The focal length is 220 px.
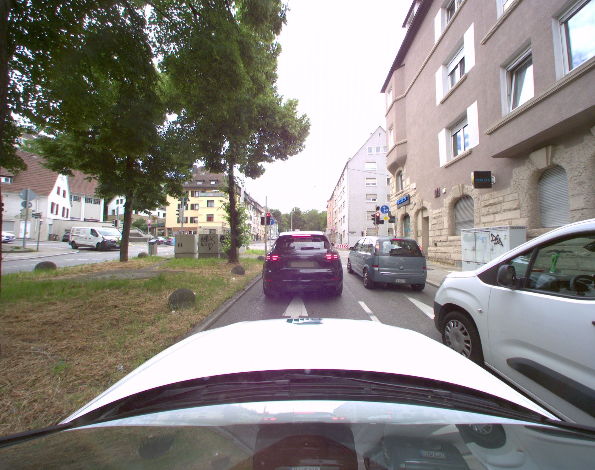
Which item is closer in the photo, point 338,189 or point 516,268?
point 516,268

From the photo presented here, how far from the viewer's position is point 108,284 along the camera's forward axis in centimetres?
516

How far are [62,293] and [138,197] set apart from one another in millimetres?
5835

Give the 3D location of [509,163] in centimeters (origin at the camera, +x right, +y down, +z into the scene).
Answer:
(692, -230, 742)

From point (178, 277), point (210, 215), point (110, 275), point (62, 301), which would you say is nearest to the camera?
point (62, 301)

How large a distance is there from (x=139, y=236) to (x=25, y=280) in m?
45.4

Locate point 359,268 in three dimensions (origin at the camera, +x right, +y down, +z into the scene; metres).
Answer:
(1.95, 1.17, 7.53)

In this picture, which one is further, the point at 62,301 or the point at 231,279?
the point at 231,279

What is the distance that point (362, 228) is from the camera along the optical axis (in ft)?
118

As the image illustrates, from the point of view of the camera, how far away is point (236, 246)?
1039cm

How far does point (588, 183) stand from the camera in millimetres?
5349

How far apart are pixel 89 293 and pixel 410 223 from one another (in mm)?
15198

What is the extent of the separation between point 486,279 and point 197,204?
55640mm

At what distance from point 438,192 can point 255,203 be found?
71.4 metres

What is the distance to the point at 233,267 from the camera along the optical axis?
9486 millimetres

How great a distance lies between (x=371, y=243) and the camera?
6.66 m

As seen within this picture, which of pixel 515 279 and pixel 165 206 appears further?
pixel 165 206

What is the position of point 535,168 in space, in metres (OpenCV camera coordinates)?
(6.90, -1.91, 6.58)

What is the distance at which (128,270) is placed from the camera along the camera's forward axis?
8.61m

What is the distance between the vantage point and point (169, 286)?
5431 millimetres

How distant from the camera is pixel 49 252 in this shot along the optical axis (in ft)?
55.0

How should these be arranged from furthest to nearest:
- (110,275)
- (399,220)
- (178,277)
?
1. (399,220)
2. (110,275)
3. (178,277)

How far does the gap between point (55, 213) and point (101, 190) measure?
126 ft
